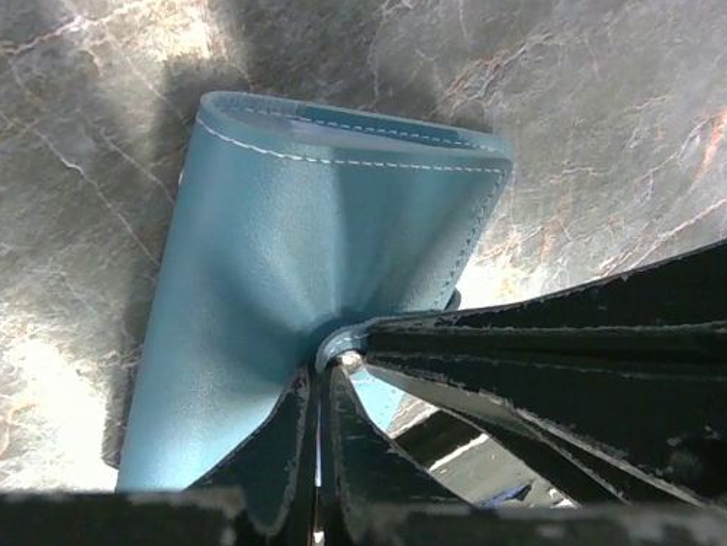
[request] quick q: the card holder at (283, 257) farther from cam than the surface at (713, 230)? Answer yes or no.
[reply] No
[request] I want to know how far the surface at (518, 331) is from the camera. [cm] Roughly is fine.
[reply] Roughly 11 cm
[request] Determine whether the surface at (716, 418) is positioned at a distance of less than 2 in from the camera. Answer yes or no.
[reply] No
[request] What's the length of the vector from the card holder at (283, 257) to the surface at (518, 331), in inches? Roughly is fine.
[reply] Roughly 2 in
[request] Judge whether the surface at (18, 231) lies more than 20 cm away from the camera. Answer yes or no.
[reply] No
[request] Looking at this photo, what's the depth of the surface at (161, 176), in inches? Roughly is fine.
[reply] Roughly 5 in
